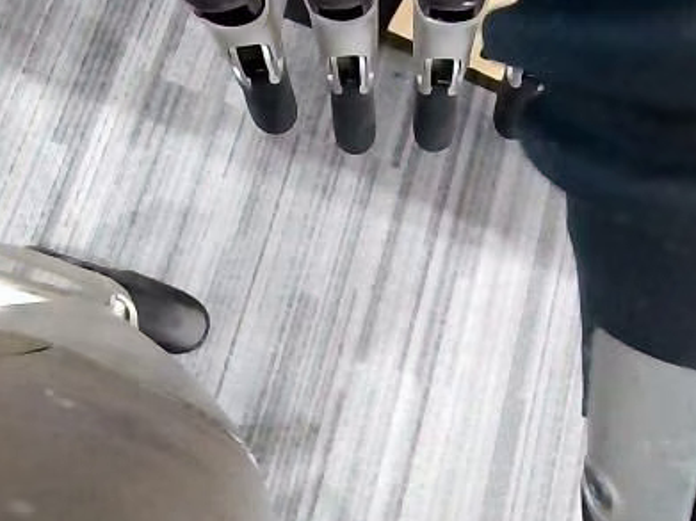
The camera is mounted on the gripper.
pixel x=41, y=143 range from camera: 0.56 meters.
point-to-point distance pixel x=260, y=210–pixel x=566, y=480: 0.48 meters.
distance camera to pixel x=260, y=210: 0.59 meters.
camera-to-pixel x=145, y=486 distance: 0.15 meters.
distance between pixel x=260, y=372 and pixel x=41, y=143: 0.31 meters.
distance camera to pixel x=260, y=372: 0.57 meters.
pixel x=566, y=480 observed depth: 0.62 meters.
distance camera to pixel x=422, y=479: 0.59 meters.
